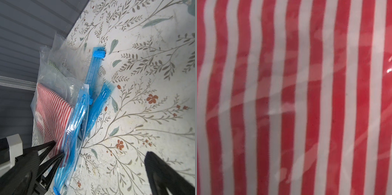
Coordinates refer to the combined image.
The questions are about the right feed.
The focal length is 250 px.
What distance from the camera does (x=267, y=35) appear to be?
0.110 m

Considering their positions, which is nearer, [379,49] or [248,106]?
[379,49]

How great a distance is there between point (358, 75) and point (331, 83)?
0.037 ft

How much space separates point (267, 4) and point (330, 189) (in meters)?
0.073

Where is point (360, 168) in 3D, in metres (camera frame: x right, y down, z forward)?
(0.026, 0.027, 0.095)

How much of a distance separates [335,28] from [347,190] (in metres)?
0.060

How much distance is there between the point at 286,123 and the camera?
0.106 metres

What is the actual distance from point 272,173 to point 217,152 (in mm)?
24

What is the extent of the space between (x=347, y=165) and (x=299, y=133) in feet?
0.076

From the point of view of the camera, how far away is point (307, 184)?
0.102 m

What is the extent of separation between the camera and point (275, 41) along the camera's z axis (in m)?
0.109

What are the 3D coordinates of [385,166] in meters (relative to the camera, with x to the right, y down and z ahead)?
(0.035, 0.025, 0.092)

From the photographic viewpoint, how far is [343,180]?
9.7 centimetres

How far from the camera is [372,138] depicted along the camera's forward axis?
0.308ft

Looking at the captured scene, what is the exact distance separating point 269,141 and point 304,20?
0.048m

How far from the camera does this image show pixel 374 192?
9.2 cm

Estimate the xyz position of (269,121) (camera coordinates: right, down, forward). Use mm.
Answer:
(-9, 10, 109)

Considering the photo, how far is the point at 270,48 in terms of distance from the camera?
10.9 centimetres

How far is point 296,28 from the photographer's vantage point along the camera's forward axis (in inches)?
4.16
